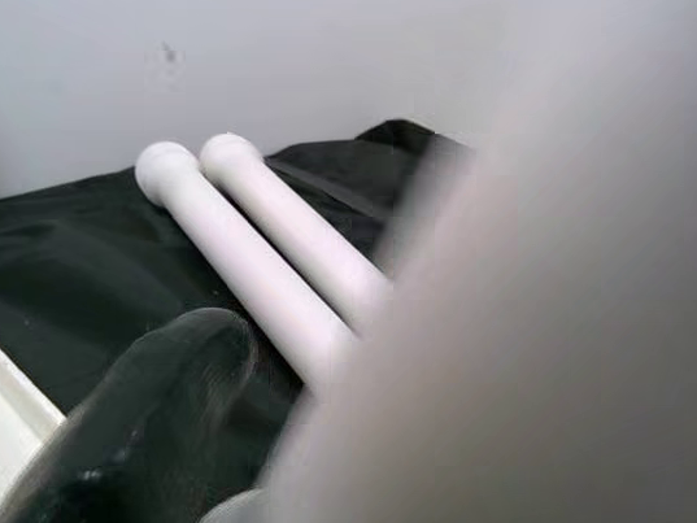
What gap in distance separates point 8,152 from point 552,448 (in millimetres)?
394

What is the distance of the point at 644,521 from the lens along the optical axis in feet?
0.276

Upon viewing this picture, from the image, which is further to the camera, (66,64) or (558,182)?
(66,64)

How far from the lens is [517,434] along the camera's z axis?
0.079 metres

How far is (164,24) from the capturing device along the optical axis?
0.371 m

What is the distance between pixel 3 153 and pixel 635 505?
1.326ft

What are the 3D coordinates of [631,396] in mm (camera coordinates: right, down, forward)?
(46, 22, 85)

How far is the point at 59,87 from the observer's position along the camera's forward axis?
0.356m

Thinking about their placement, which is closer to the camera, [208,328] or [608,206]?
[208,328]

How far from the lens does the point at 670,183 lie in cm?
10.6

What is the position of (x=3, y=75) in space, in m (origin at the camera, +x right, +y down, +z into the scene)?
(-0.222, -0.119, 0.340)

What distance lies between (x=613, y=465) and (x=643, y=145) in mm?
78

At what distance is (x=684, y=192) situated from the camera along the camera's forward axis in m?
0.102

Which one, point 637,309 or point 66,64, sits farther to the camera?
point 66,64

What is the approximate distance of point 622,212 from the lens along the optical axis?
0.344 ft

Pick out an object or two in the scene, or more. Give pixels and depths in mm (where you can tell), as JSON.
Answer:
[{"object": "blurred white leg", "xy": [558, 358], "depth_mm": 87}, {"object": "black cloth", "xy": [53, 266]}]

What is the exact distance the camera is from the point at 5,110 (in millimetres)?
347
